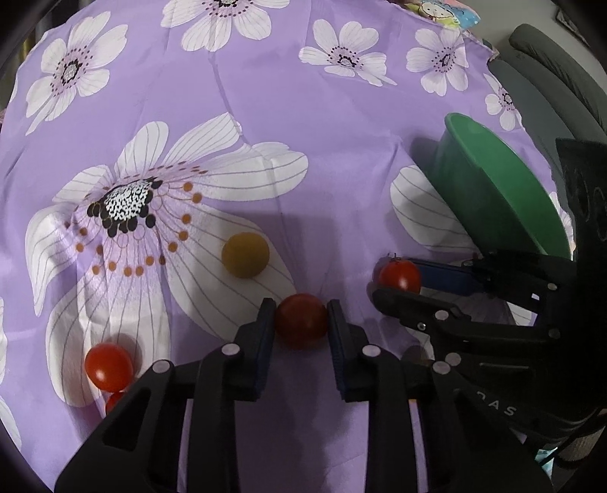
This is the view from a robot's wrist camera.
Operator: Compared with the small red tomato @ [401, 274], is the dark red tomato @ [302, 317] on the right or the left in the picture?
Robot: left
Operator: In the photo, does the tan round fruit @ [245, 254] lie right or left of the small red tomato @ [401, 274]?
Robot: left
Operator: Fingers open to 1 centimetre. Is the tan round fruit @ [245, 254] too wide for them?
Robot: yes
Operator: Is the dark red tomato @ [302, 317] skinnier than 6 centimetres?
Robot: yes
